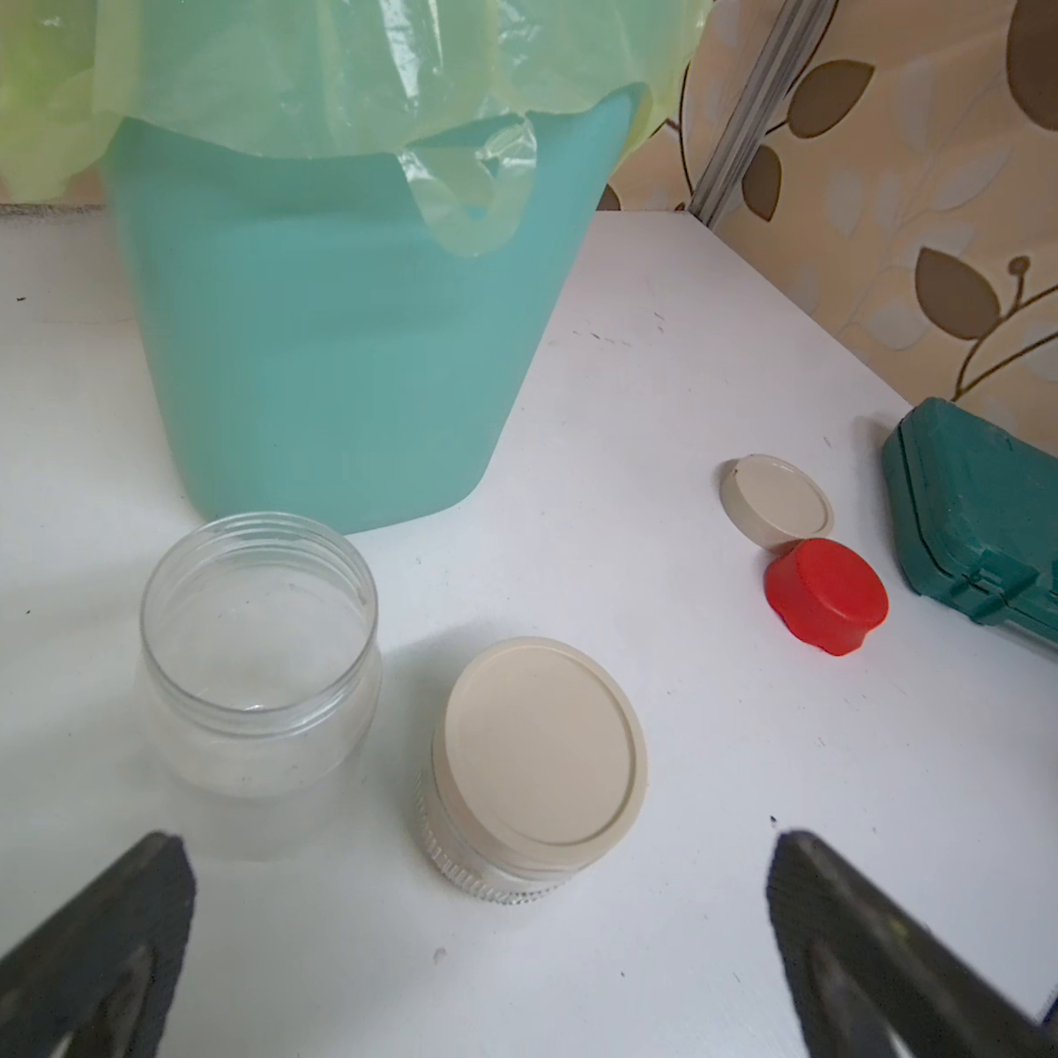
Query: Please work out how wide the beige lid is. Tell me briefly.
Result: The beige lid is approximately 8.0 cm in width.
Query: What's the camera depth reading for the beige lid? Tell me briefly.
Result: The beige lid appears at a camera distance of 21.7 cm.
